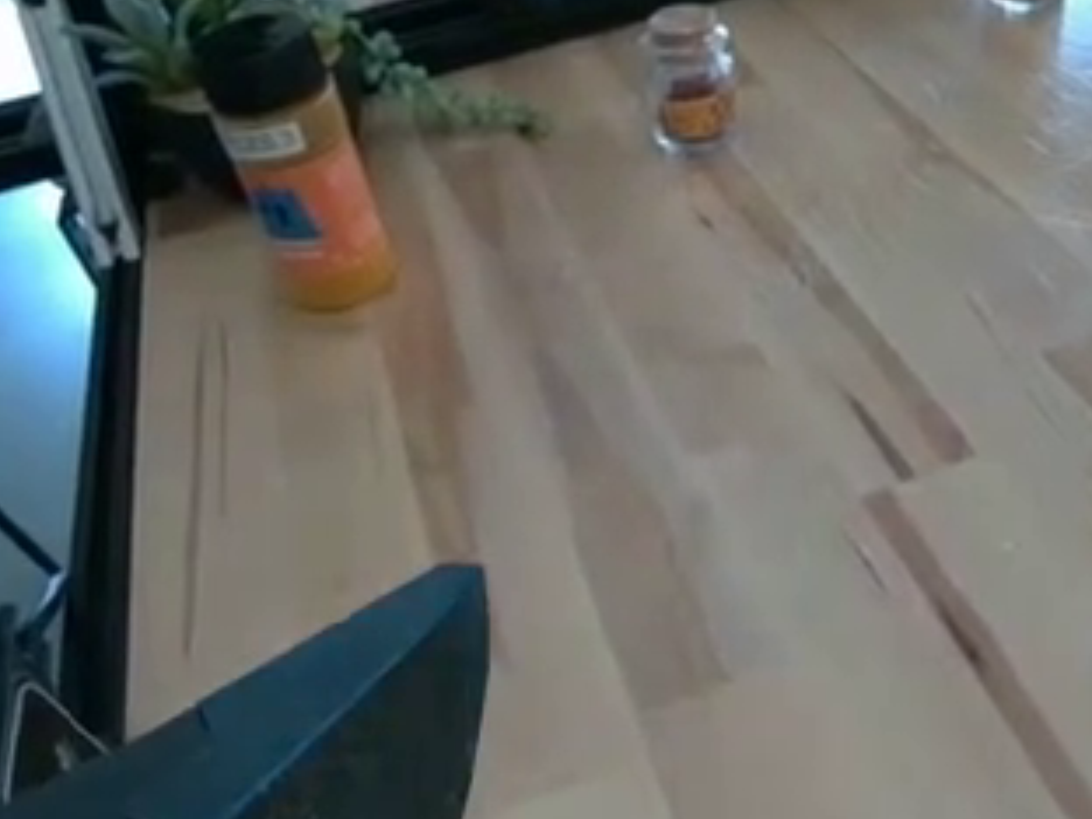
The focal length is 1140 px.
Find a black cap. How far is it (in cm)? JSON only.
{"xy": [260, 68], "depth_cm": 41.1}
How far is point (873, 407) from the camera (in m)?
0.393
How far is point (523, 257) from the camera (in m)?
0.490
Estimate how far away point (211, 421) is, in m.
0.431
